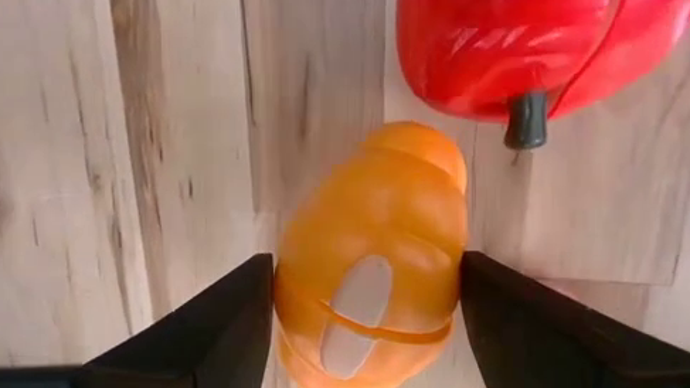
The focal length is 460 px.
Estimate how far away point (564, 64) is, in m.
0.086
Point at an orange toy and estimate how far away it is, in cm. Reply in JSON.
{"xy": [366, 289], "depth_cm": 8.8}
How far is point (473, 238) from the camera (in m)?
0.145
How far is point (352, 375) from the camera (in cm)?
9.6
